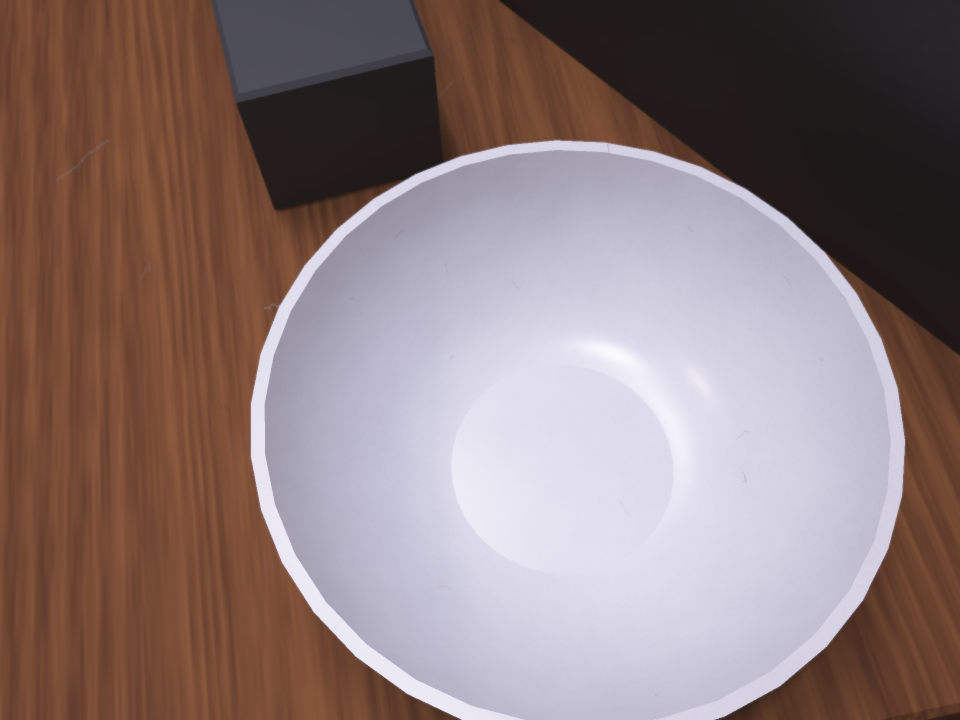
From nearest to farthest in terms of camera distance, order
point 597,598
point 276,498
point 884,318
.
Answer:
point 276,498 < point 597,598 < point 884,318

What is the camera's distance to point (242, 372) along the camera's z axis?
0.870ft

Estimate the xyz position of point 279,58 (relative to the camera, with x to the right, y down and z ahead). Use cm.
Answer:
(-5.3, -8.0, 25.0)

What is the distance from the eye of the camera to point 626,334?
26.0cm

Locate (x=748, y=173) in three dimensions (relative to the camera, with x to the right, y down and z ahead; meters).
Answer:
(0.080, -0.056, 0.283)

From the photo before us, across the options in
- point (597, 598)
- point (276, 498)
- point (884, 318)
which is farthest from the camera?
point (884, 318)

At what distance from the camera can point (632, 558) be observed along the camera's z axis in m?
0.235

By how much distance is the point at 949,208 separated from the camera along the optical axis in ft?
0.764

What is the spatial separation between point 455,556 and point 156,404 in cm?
9.4

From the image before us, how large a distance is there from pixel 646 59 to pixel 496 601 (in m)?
0.166

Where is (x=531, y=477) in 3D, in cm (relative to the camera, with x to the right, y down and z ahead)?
(1.3, 3.0, 24.5)

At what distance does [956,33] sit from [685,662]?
0.146 meters

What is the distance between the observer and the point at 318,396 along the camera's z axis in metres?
0.229

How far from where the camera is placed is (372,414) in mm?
242

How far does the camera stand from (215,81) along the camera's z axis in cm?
31.3

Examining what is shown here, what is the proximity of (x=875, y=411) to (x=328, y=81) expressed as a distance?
157mm

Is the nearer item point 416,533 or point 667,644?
point 667,644

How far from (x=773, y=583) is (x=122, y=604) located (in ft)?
0.516

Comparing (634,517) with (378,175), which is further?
(378,175)

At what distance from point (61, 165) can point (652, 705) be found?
0.238m

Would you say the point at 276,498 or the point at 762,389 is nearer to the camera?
the point at 276,498

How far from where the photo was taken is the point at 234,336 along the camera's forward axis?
27.0 centimetres

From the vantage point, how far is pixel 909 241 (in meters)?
0.250
